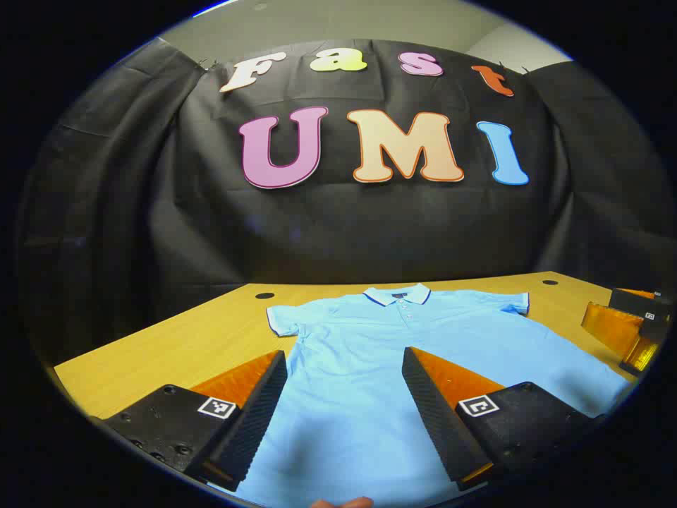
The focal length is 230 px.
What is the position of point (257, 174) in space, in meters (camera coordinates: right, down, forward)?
(-0.247, -0.275, 0.619)

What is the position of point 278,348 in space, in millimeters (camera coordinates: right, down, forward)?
(-85, 151, 285)

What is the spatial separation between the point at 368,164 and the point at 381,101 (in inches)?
11.05

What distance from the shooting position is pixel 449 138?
56.5 centimetres

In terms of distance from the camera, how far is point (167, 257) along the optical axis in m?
0.631

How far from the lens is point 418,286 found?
535mm

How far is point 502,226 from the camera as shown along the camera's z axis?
22.70 inches

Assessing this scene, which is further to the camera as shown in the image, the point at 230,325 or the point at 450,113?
the point at 450,113

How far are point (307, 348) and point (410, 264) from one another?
1.463 feet

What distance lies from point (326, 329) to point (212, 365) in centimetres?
18.8

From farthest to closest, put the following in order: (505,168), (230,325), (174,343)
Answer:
(505,168) > (230,325) > (174,343)

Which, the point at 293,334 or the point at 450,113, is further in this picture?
the point at 450,113

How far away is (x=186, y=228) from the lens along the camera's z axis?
641 mm

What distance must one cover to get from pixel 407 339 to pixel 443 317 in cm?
10.0

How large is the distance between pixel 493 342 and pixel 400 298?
26.2 cm

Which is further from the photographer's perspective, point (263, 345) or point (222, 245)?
point (222, 245)

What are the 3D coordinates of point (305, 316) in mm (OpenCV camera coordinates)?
(-63, 132, 402)

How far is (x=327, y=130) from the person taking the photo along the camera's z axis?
0.596 metres

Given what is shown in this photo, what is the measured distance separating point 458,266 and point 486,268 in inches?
4.07

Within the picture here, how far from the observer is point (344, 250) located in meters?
0.647

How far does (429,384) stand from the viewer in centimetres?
8.5

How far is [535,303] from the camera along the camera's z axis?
307 millimetres

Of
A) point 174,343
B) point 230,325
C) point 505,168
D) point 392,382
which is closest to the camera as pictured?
point 392,382
